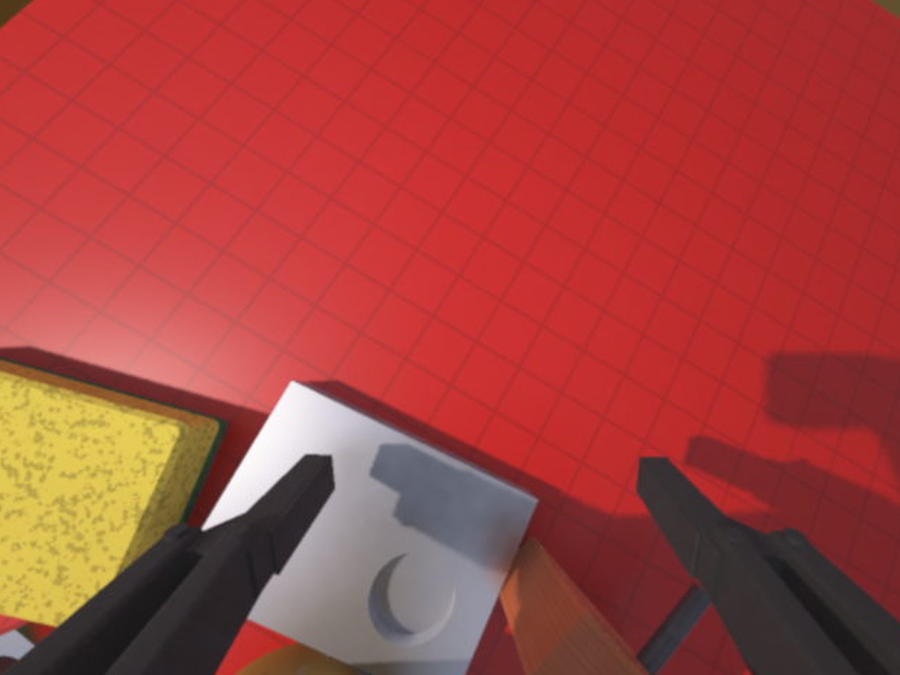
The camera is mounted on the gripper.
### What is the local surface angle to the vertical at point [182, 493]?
Approx. 1 deg

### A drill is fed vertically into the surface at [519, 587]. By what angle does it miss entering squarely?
Approx. 90 deg

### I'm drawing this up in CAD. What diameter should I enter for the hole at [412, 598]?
Approx. 3.5 centimetres

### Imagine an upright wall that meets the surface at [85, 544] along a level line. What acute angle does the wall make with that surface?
Approx. 90 deg

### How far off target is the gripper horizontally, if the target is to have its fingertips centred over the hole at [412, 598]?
Approx. 6.0 centimetres

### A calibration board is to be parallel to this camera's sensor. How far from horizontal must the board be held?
Approx. 10 deg

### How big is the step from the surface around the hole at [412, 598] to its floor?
Approx. 0.8 centimetres

